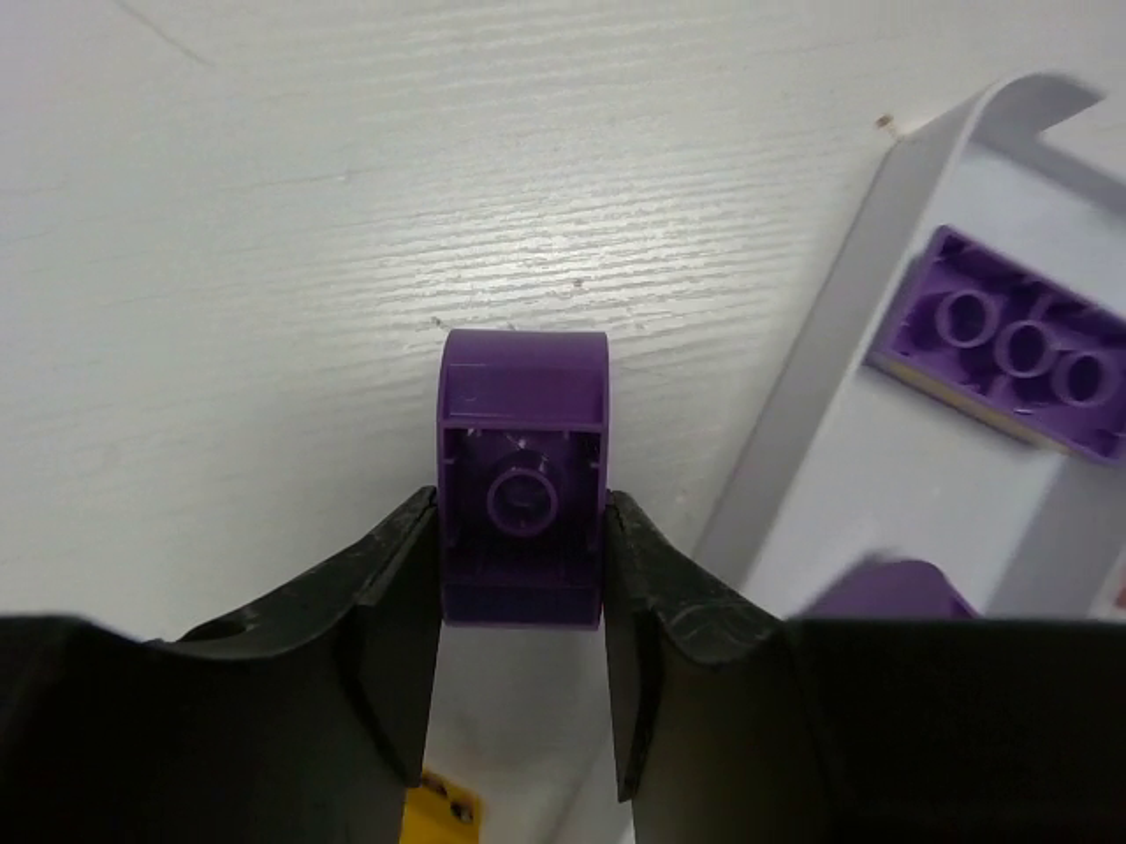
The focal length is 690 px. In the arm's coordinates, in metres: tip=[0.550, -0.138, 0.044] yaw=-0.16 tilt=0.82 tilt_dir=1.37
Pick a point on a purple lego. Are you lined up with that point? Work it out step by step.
Purple lego: at (521, 394)
Going straight down, the gripper lands at: (525, 506)
Offset right in the image ≈ -0.001 m
Offset up in the image ≈ 0.024 m
Image right, in the arm's axes = (cos(yaw), sin(yaw)) = (cos(-0.16), sin(-0.16)) = (0.987, -0.159)
Image up, in the arm's axes = (-sin(yaw), cos(yaw)) = (0.159, 0.987)
Move = offset right × image right + offset up × image up = -0.001 × (0.987, -0.159) + 0.024 × (0.159, 0.987) = (0.003, 0.024) m
Goal = tip + move = (0.550, -0.138) + (0.003, 0.024) = (0.553, -0.114) m
Distance to move = √(0.003² + 0.024²) = 0.024 m
Lined up (within 0.02 m)? 0.024 ≥ 0.02, so no
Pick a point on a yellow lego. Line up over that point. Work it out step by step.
Yellow lego: at (444, 809)
Going straight down, the gripper lands at: (525, 506)
Offset right in the image ≈ -0.022 m
Offset up in the image ≈ -0.086 m
Image right, in the arm's axes = (cos(yaw), sin(yaw)) = (cos(-0.16), sin(-0.16)) = (0.987, -0.159)
Image up, in the arm's axes = (-sin(yaw), cos(yaw)) = (0.159, 0.987)
Move = offset right × image right + offset up × image up = -0.022 × (0.987, -0.159) + (-0.086) × (0.159, 0.987) = (-0.035, -0.081) m
Goal = tip + move = (0.550, -0.138) + (-0.035, -0.081) = (0.515, -0.219) m
Distance to move = √((-0.035)² + (-0.081)²) = 0.088 m
Already lined up (within 0.02 m)? 0.088 ≥ 0.02, so no
